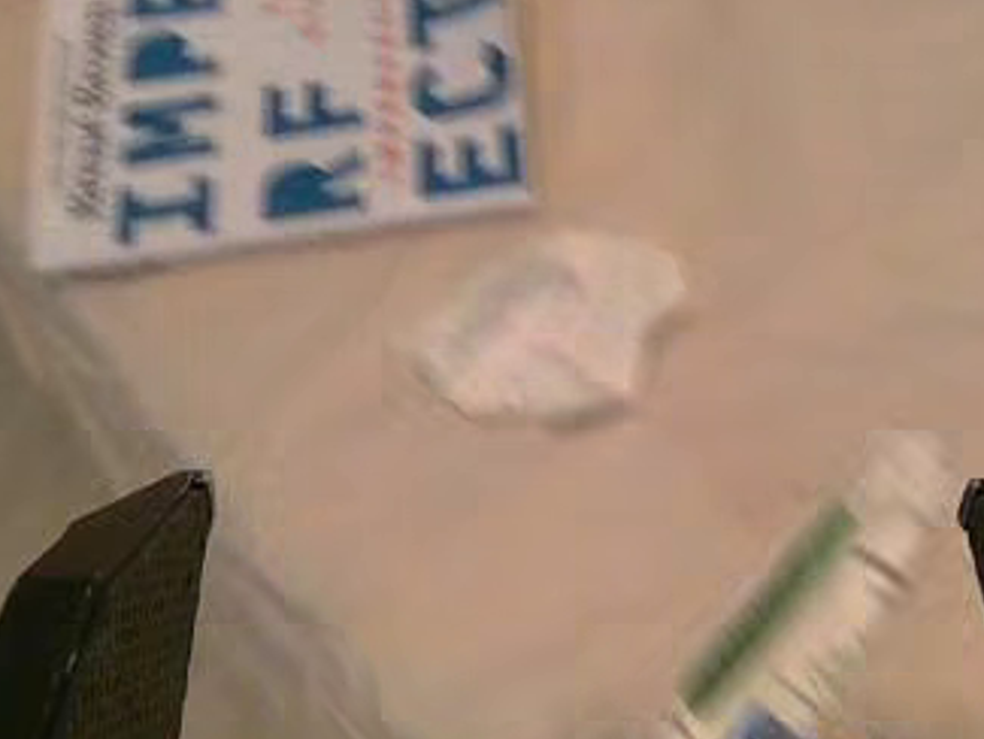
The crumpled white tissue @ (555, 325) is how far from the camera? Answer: 0.384 meters.
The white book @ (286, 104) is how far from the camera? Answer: 0.457 meters.
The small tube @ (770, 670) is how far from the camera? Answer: 0.302 meters.
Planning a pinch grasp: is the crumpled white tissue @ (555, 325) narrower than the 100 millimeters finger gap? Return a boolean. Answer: true
